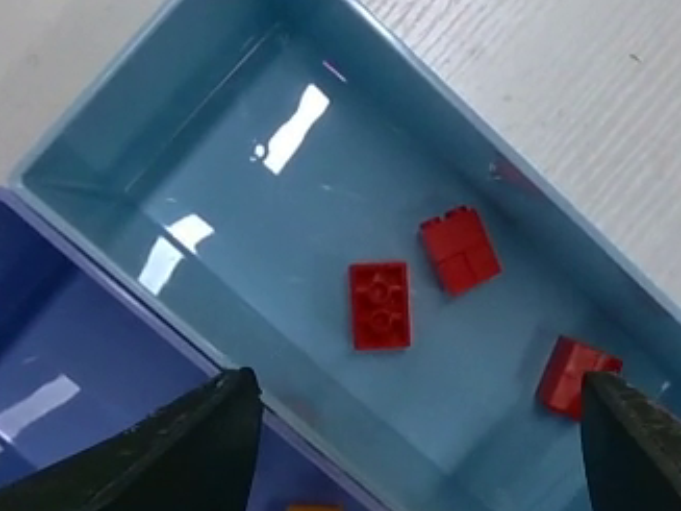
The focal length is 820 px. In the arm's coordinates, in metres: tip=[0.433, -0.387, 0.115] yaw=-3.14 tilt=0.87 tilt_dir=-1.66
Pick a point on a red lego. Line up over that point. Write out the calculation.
Red lego: at (561, 372)
Going straight down, the gripper lands at: (395, 350)
Gap right in the picture ≈ 0.046 m
Gap up in the picture ≈ -0.007 m
Picture right, in the arm's axes = (cos(yaw), sin(yaw)) = (cos(-3.14), sin(-3.14)) = (-1.000, -0.002)
Picture up, in the arm's axes = (-sin(yaw), cos(yaw)) = (0.002, -1.000)
Move = gap right × picture right + gap up × picture up = 0.046 × (-1.000, -0.002) + (-0.007) × (0.002, -1.000) = (-0.046, 0.007) m
New position = tip + move = (0.433, -0.387) + (-0.046, 0.007) = (0.387, -0.380) m
Length of the move = √((-0.046)² + 0.007²) = 0.047 m
Lined up to begin with (within 0.02 m)? 0.047 ≥ 0.02, so no
